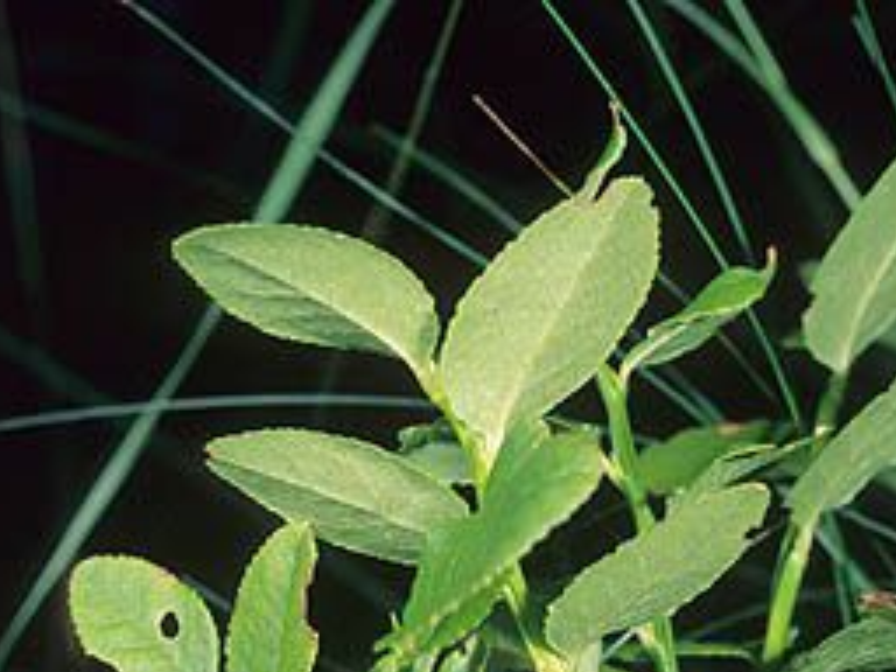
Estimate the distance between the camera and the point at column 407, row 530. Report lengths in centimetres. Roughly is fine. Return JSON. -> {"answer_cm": 25}
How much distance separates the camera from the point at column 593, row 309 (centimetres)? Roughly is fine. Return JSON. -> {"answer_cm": 24}
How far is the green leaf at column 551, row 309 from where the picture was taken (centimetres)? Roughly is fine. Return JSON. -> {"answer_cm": 24}
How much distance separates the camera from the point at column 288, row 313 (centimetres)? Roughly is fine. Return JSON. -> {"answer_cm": 25}
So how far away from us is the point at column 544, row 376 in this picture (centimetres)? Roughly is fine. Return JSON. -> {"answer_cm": 24}
